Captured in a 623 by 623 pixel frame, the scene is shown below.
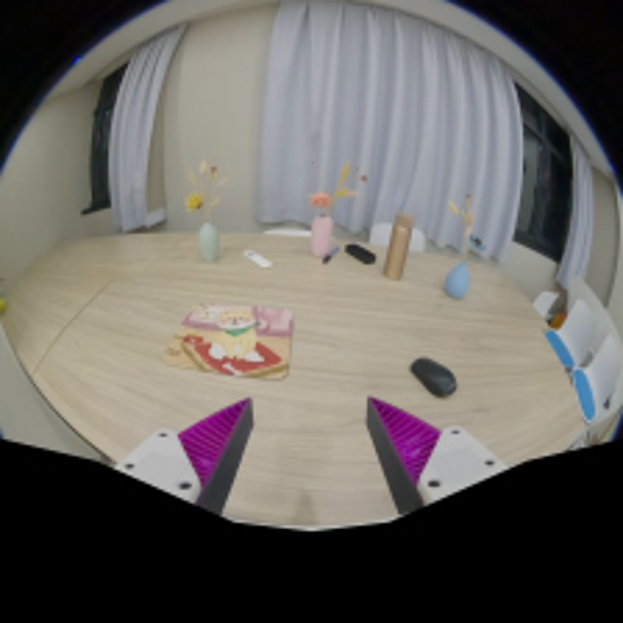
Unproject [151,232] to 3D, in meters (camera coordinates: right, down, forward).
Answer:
(-1.174, -0.573, 1.428)

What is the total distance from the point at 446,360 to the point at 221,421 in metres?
0.510

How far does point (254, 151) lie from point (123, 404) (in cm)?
136.3

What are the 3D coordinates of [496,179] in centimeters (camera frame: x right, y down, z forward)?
(116.7, -82.9, 100.6)

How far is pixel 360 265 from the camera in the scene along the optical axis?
0.829 meters

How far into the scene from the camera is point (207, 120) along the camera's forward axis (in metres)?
1.001

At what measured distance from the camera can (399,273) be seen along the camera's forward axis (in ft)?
2.465

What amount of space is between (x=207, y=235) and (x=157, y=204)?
0.930 metres

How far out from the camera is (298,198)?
1284 millimetres

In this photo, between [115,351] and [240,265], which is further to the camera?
[240,265]

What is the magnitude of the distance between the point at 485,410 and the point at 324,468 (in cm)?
34.5

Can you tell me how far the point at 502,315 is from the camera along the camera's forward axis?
66.0cm

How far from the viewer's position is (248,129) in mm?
1060

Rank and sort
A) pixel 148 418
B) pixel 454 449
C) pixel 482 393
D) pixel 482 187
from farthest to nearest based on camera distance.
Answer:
pixel 482 187, pixel 482 393, pixel 148 418, pixel 454 449

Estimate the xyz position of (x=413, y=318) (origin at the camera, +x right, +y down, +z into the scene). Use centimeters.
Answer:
(26.4, 2.1, 60.0)

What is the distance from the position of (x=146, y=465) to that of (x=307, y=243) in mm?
958

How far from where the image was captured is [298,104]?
3.095ft

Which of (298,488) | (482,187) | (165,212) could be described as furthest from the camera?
(165,212)

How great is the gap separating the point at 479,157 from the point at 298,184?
112.3 centimetres

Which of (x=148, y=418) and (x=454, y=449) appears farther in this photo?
(x=148, y=418)

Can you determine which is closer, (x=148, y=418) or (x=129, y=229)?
(x=148, y=418)

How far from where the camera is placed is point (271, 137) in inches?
40.47

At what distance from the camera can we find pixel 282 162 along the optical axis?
45.33 inches
